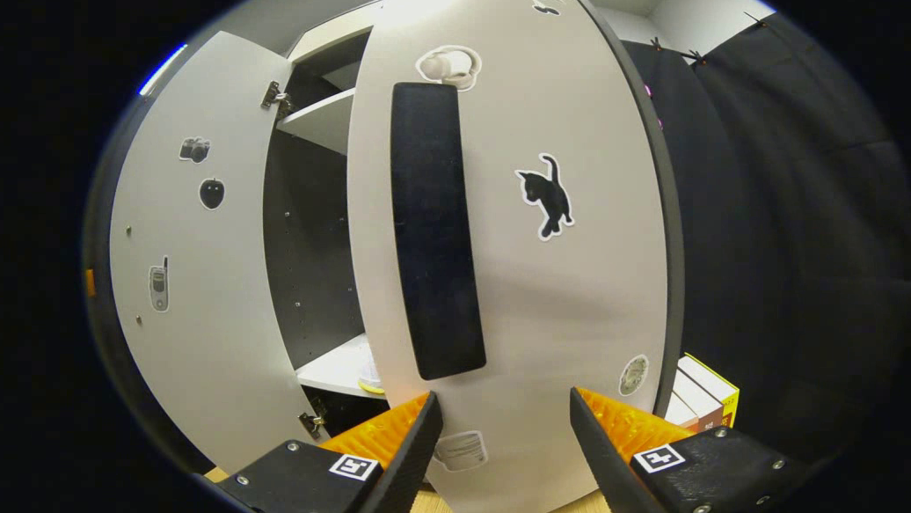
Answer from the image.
A gripper closing on the long black padded handle needs an opening of about 1.4in.
In this image, the depth of the black cat sticker is roughly 6.2in.
The estimated depth of the long black padded handle from the camera is 5.0in.
The 3D distance between the black cat sticker @ (546, 195) and the long black padded handle @ (434, 230) comes to 2.8in.
